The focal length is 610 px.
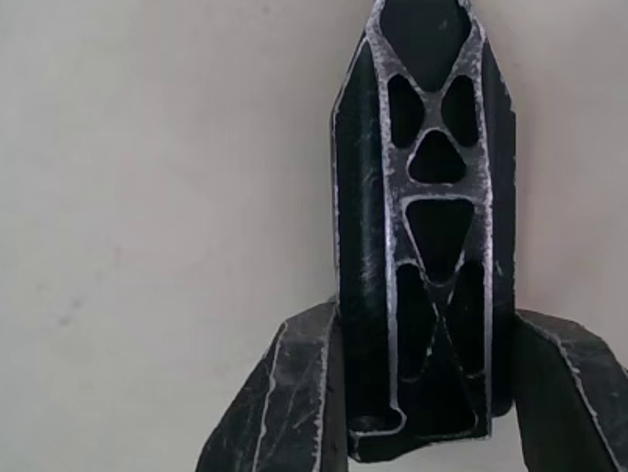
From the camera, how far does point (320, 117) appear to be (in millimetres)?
98

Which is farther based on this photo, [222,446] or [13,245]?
[13,245]

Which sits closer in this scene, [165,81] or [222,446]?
[222,446]

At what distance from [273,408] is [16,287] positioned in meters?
0.06

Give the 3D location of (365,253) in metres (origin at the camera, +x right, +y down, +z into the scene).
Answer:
(0.008, 0.003, 0.088)

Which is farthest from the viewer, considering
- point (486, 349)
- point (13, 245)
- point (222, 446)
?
point (13, 245)

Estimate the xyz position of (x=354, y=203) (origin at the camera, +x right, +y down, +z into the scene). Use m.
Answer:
(0.006, -0.005, 0.088)

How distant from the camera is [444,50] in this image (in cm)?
8.5

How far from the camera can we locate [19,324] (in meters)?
0.11

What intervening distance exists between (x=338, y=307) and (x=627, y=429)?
0.04 meters

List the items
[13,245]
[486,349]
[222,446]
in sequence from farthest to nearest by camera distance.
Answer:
1. [13,245]
2. [486,349]
3. [222,446]

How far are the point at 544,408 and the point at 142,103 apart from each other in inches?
3.01

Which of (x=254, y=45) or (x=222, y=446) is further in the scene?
(x=254, y=45)

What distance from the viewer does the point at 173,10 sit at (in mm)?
98

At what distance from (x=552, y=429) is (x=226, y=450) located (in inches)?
1.58

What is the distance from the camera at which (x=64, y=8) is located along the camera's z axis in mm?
101

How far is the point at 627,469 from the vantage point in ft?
0.19

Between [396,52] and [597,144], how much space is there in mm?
35

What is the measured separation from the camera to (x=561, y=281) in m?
0.09

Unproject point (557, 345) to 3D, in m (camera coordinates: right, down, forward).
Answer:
(0.032, 0.014, 0.077)

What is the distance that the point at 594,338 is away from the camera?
76 mm

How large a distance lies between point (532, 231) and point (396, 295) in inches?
0.96

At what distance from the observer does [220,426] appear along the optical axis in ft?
0.22
